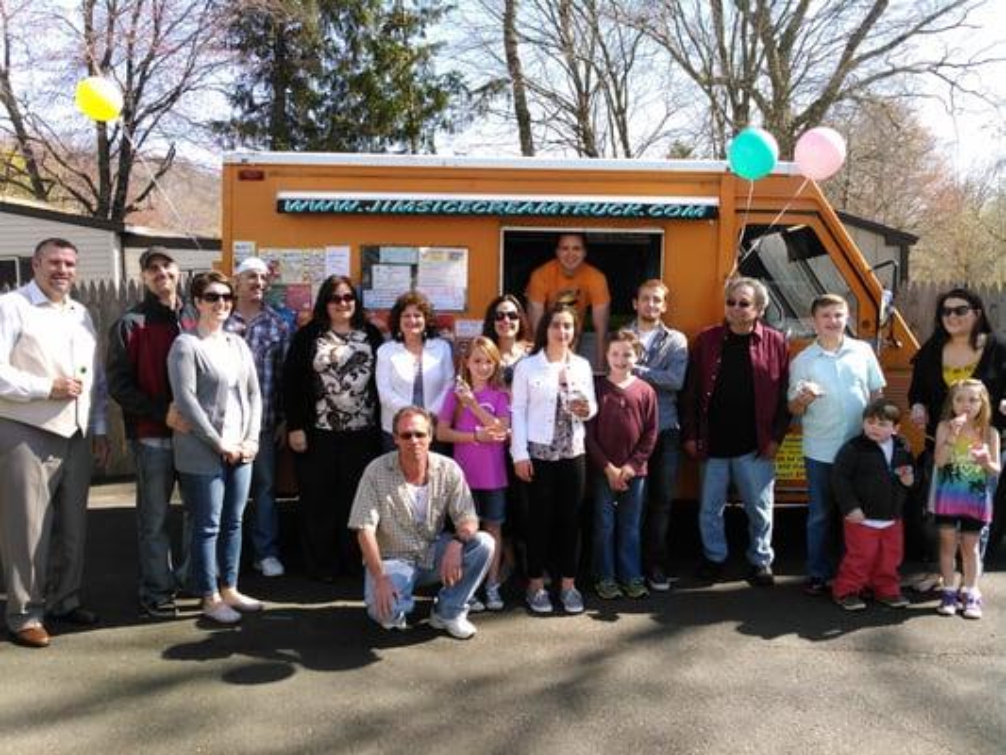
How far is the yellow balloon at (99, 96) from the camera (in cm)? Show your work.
Edge pixels: (74, 99), (123, 99)
Actual span ≈ 30.4 cm
Span in pixels = 123 - 74 = 49 px
Focal length ≈ 850 px
Depth = focal length * actual span / span in pixels = 850 * 30.4 / 49 = 527.3 cm
